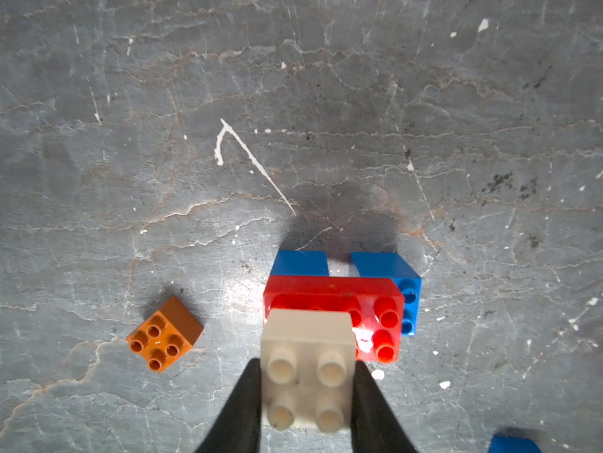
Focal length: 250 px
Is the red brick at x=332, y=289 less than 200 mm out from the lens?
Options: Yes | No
Yes
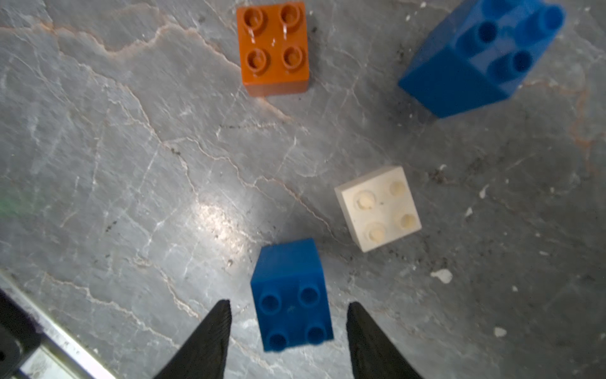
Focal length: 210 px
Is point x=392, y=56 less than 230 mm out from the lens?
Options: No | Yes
Yes
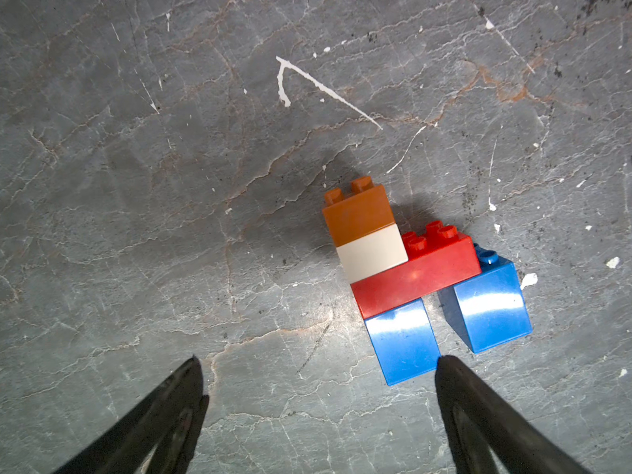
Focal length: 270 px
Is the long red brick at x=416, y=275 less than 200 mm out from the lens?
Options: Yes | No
Yes
